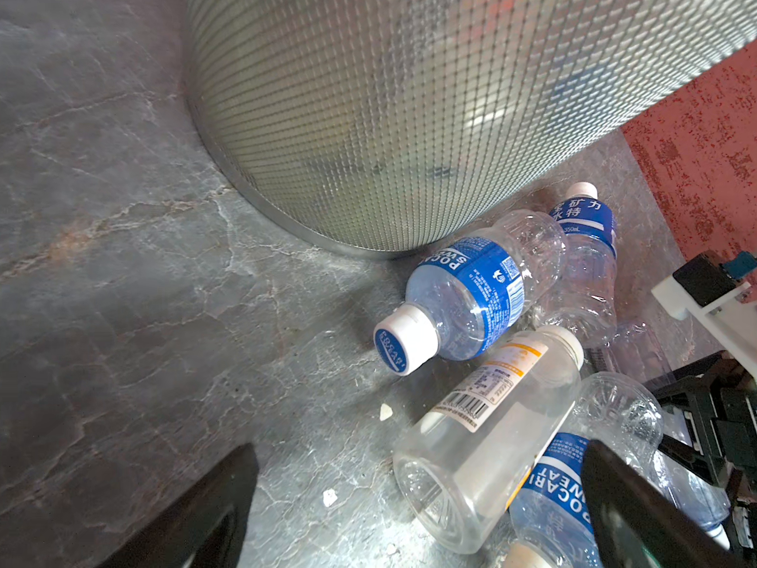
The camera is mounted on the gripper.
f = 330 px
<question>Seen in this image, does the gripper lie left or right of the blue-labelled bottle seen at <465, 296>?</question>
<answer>Left.</answer>
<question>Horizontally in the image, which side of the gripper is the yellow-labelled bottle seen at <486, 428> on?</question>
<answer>Right.</answer>
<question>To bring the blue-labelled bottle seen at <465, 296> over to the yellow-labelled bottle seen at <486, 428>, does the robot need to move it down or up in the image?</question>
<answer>Down.</answer>
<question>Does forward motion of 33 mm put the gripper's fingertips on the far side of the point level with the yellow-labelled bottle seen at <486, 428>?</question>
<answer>No.</answer>
